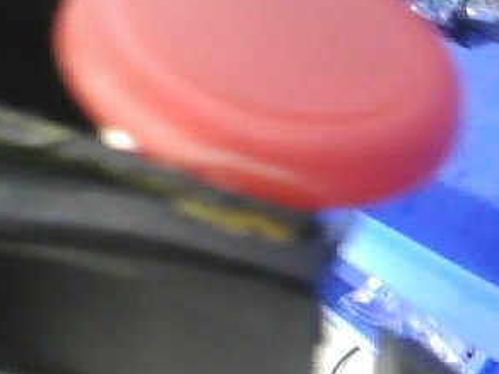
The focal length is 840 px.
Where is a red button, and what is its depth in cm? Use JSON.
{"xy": [257, 65], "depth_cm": 7.3}
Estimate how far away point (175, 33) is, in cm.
7.4
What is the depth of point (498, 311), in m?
0.201
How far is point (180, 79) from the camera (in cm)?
7.1
